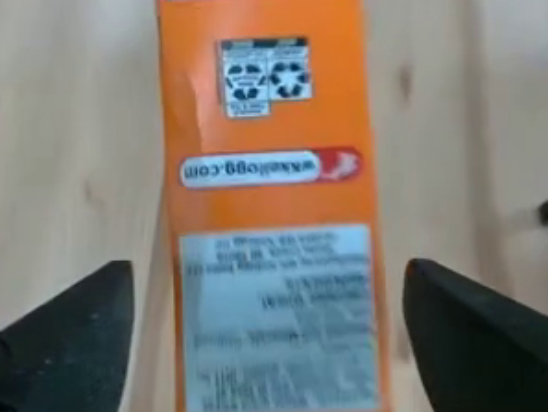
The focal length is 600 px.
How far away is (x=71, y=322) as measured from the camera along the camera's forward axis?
0.08 m

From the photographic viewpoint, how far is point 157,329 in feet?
0.91

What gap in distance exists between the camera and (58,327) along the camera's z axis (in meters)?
0.08

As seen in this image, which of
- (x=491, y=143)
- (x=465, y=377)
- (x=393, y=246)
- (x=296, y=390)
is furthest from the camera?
(x=491, y=143)

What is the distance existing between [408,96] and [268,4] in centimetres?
23.8

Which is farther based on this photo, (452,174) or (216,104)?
(452,174)

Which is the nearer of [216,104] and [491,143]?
[216,104]

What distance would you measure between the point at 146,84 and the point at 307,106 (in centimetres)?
21.5

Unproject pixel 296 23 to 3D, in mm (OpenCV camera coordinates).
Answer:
(4, -36, 118)

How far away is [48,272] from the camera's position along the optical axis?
0.899 ft

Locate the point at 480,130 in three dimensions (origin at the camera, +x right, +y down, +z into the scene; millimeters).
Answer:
(114, -42, 345)

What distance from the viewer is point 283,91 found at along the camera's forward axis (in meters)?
0.12

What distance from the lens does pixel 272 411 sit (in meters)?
0.11

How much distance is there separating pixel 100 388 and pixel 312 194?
53 millimetres

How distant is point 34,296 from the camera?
0.884 ft

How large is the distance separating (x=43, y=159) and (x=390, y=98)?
188 mm

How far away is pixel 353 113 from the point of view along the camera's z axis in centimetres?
11.8

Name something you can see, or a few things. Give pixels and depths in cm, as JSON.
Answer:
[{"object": "box", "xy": [268, 139], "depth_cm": 11.6}]
